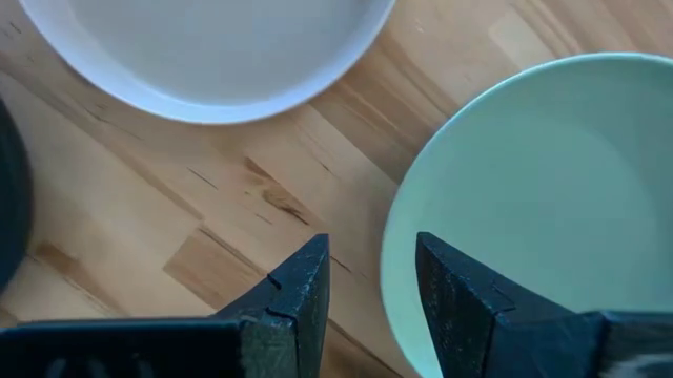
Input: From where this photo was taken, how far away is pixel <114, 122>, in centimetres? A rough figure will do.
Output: 19
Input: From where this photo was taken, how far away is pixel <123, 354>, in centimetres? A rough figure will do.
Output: 4
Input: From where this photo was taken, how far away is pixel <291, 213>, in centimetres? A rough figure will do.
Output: 20
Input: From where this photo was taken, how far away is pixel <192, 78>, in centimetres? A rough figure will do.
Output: 18
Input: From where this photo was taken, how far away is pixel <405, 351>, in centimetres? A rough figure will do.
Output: 18
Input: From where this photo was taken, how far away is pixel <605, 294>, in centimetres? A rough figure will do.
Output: 20
